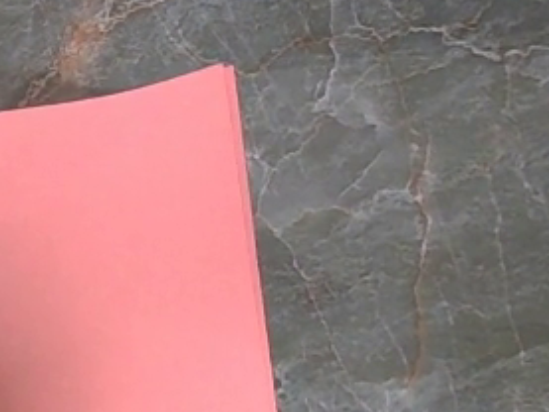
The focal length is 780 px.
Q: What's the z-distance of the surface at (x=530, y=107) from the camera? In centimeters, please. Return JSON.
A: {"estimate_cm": 12.7}
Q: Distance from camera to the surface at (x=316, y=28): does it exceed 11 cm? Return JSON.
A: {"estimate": true}
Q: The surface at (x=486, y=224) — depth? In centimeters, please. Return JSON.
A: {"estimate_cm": 12.9}
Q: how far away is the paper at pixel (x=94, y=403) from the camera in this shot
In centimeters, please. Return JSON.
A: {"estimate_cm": 16.5}
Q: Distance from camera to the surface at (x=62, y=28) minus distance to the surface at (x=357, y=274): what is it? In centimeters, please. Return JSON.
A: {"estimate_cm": 3.7}
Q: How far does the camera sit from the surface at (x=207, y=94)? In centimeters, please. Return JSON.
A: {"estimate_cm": 15.8}
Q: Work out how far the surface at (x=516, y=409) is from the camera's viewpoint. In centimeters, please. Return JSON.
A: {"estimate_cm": 12.6}
